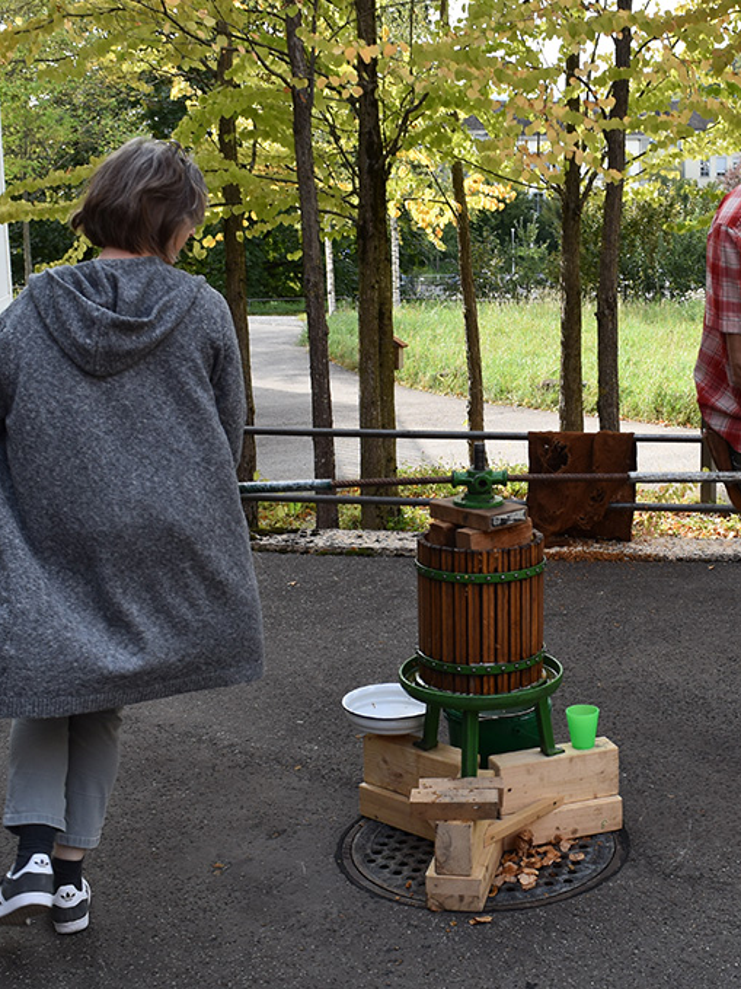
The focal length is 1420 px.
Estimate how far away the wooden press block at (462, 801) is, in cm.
380.9
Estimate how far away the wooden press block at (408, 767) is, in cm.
424.6
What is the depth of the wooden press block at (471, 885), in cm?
376.4
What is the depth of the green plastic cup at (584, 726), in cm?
422.7
